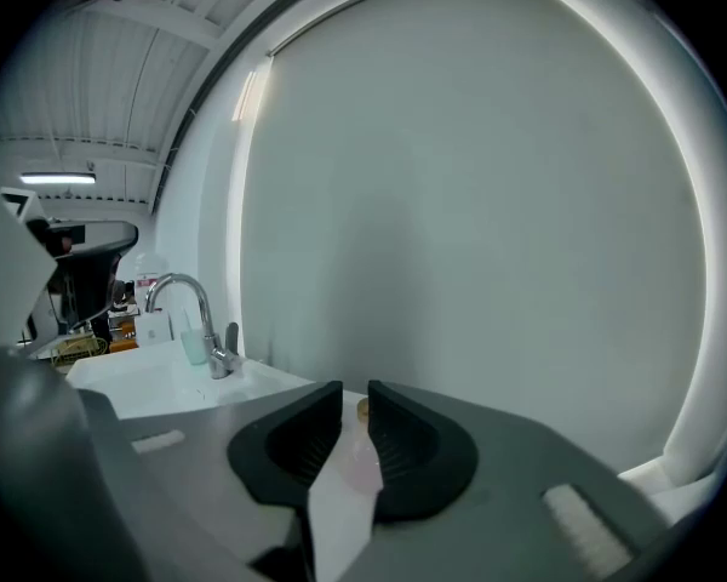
Prompt: the spot at pixel (209, 157) vs the spot at pixel (394, 278), which is further away
Response: the spot at pixel (209, 157)

Prompt: the spot at pixel (320, 315) vs the spot at pixel (387, 211), which is further away
Response: the spot at pixel (320, 315)

Prompt: From this vantage point, how far off is the spot at pixel (314, 207)?
Response: approx. 0.464 m

Prompt: How far is the spot at pixel (335, 133) from me, looking through this camera?
Response: approx. 0.418 m

Prompt: Does the spot at pixel (338, 326) sit beyond the 0.2 m mark from the camera?
Response: yes

Prompt: how far between the spot at pixel (314, 207) and the spot at pixel (394, 278)
Response: approx. 0.294 m

Prompt: how far is the spot at pixel (209, 157) from the spot at pixel (335, 133) in real life
Response: approx. 0.553 m

Prompt: Measure how far the spot at pixel (320, 315) and the spot at pixel (387, 211) are from each other.
Response: approx. 0.306 m

